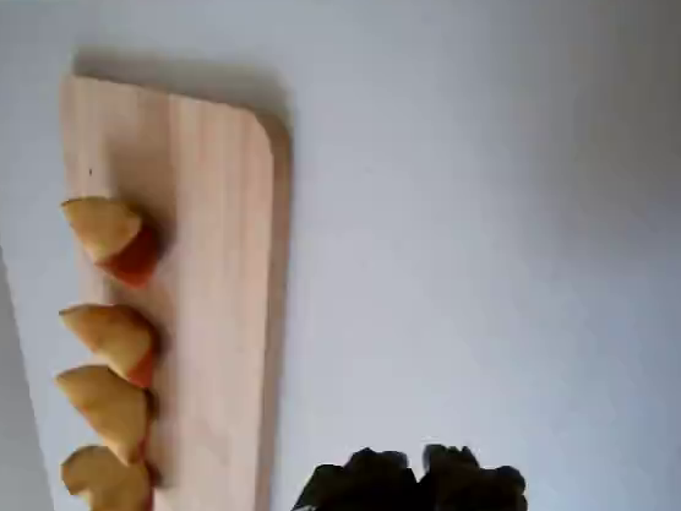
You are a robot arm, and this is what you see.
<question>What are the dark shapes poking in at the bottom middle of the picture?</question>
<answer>The gripper's fingers</answer>
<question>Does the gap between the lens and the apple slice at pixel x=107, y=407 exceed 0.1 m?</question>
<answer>yes</answer>
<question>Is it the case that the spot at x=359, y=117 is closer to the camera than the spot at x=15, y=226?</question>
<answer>yes</answer>
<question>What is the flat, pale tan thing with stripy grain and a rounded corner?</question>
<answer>A wooden board</answer>
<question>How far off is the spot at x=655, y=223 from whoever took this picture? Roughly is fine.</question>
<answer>Approximately 0.09 m.</answer>
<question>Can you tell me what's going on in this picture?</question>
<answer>Several cut pieces of fruit, which look like apple slices with reddish skin, are lined up along a light wooden board on a plain pale surface. The dark tips of a gripper poke in from the edge of the view, and the rest of the surface is mostly empty.</answer>
